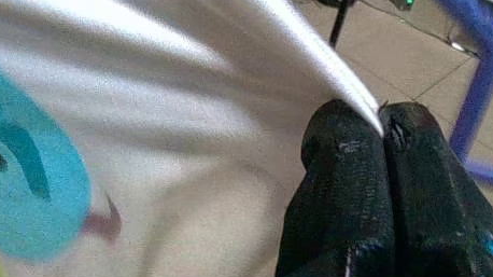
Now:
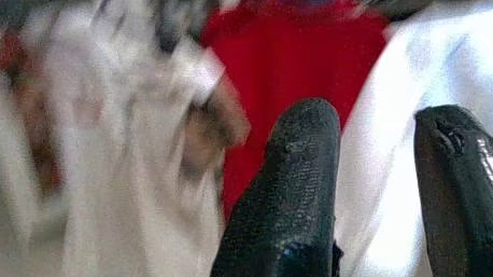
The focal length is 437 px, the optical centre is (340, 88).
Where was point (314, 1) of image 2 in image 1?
out of view
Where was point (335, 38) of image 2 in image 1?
out of view
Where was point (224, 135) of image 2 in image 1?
out of view
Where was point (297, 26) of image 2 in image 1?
out of view
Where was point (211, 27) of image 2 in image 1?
out of view
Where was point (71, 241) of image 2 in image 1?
out of view
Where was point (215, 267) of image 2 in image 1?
on the gripper
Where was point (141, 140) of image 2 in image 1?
out of view
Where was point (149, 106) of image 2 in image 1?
out of view
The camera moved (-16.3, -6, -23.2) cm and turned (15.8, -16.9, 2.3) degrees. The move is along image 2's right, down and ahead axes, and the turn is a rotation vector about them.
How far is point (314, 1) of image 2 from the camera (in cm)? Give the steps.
Match in image 1: out of view, so can't triangulate
Estimated depth: about 86.2 cm
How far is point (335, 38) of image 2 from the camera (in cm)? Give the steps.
Match in image 1: out of view, so can't triangulate
Estimated depth: about 89.4 cm
